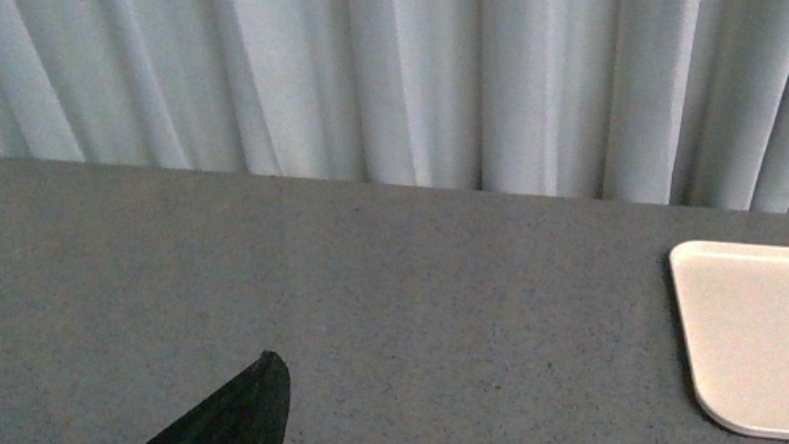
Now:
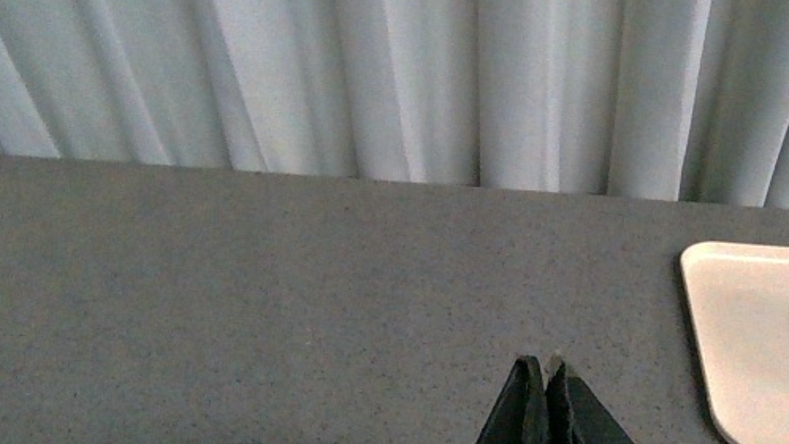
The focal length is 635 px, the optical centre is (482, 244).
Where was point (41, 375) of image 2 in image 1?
[78, 355]
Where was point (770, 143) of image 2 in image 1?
[755, 149]
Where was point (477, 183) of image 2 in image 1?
[480, 187]
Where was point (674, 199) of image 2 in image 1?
[664, 202]
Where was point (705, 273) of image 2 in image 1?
[692, 269]
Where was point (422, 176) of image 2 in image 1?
[428, 181]
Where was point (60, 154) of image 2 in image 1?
[86, 159]
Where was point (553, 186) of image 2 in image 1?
[551, 191]
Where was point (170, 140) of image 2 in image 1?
[190, 145]
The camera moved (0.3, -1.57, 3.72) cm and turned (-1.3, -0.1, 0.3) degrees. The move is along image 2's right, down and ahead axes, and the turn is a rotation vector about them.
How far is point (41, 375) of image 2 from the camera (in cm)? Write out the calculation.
In image 1: (78, 355)
Lens distortion: small
Corrected for the turn = (78, 355) rotated by (1.3, 0.1, -0.3) degrees = (82, 342)
Disparity in x = 82 - 41 = 41 px
Pixels from centre = 82 - 482 = -400 px
Depth = (focal length · move right - pixels from centre · move ahead) / disparity = (635 · 0.3 - (-400) · 3.72) / 41 = (190.5 - (-1488)) / 41 = 1678.5 / 41 = 40.9 cm
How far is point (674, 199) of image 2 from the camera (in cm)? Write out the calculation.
In image 1: (664, 202)
Lens distortion: small
Corrected for the turn = (664, 202) rotated by (1.3, 0.1, -0.3) degrees = (665, 187)
Disparity in y = 187 - 199 = -12 px
Pixels from centre = 187 - 244 = -57 px
Depth = (focal length · move down - pixels from centre · move ahead) / disparity = (635 · (-1.57) - (-57) · 3.72) / (-12) = (-996.95 - (-212.04)) / (-12) = -784.91 / (-12) = 65.4 cm
